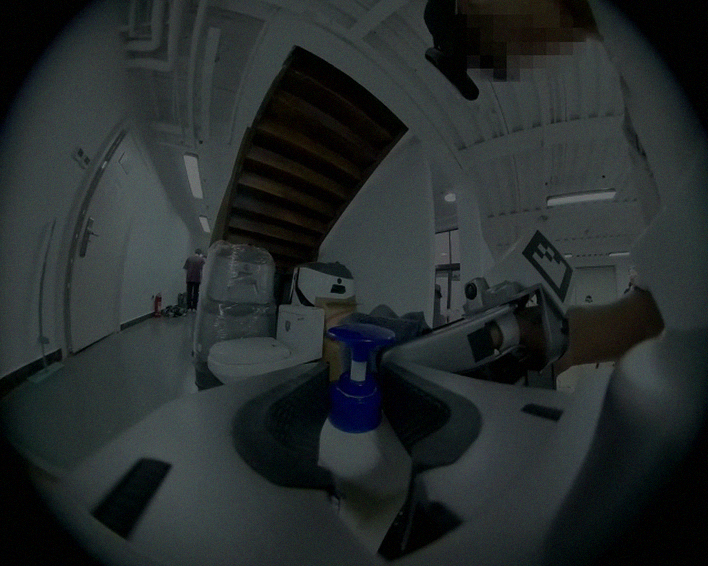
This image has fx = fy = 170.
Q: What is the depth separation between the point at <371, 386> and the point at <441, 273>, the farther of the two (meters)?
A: 6.01
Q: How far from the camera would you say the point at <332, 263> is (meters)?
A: 1.52
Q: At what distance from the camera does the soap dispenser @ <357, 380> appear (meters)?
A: 0.09
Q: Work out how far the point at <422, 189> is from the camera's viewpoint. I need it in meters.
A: 1.28
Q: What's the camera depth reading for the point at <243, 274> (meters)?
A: 1.05
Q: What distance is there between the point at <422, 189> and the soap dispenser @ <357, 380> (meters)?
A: 1.58
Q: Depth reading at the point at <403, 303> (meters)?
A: 1.29
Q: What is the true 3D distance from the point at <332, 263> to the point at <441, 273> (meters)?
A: 5.85
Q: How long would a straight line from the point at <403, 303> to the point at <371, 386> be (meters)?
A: 1.27
